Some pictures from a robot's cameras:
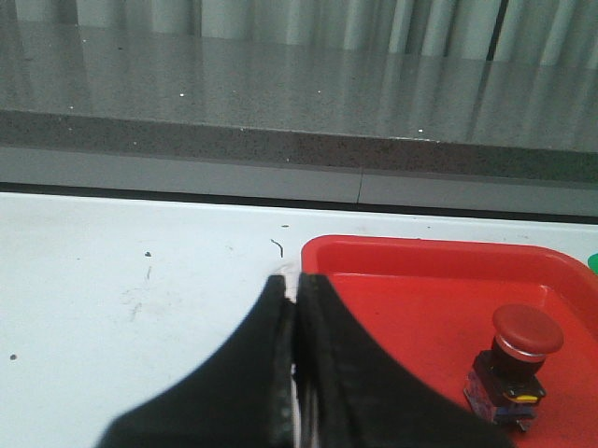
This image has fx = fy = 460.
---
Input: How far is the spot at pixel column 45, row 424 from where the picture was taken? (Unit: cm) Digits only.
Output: 27.4
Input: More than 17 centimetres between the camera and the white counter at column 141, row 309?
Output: yes
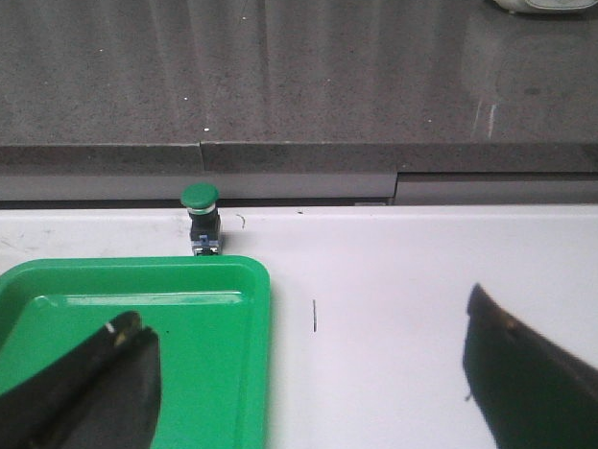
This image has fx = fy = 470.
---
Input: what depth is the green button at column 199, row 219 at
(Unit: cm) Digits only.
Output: 48.4
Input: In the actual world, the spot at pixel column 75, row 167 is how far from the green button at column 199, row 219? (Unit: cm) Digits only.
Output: 17.0
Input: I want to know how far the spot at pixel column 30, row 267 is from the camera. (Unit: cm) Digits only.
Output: 46.2
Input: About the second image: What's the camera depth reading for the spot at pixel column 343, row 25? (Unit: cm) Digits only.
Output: 80.9
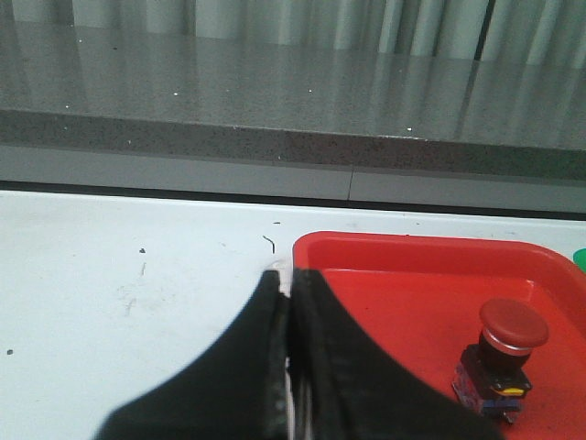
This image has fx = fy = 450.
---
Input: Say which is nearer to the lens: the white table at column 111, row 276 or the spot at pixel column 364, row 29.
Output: white table at column 111, row 276
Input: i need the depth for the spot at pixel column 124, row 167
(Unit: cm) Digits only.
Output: 52.7
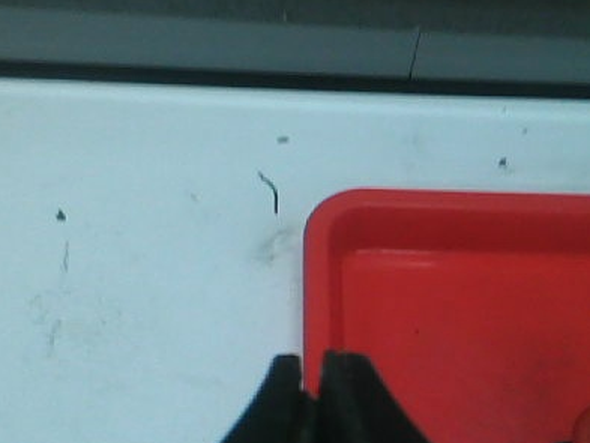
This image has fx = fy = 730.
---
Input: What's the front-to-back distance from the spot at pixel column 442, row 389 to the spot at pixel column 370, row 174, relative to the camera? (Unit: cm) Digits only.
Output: 9.6
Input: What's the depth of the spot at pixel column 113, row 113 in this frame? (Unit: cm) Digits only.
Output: 50.1
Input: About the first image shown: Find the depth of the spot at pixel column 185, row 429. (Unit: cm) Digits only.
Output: 5.8
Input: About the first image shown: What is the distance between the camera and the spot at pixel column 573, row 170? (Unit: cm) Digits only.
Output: 53.3
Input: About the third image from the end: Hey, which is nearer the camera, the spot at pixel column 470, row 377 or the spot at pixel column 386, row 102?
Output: spot at pixel column 470, row 377
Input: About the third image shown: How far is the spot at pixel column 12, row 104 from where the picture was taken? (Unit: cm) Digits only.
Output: 49.9
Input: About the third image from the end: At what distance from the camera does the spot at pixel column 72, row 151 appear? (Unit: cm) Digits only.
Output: 52.2
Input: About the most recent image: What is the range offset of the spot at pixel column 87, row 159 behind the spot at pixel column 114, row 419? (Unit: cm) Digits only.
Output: 10.7
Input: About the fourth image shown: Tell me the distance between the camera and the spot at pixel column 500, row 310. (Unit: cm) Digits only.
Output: 41.2
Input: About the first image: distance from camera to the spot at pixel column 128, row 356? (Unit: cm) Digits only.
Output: 32.4
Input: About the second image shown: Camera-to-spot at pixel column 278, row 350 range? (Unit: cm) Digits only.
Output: 42.7
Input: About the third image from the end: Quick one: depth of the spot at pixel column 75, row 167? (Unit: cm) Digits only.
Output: 53.7
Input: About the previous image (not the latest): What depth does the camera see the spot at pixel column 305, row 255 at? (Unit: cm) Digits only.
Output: 39.8
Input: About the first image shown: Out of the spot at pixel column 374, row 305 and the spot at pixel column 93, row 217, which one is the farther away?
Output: spot at pixel column 93, row 217
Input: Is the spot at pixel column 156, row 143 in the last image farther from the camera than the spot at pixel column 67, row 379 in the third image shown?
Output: yes
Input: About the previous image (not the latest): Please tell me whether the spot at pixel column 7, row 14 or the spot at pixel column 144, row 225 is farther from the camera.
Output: spot at pixel column 7, row 14
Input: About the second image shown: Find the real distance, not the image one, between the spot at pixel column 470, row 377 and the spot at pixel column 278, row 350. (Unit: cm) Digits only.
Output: 32.8
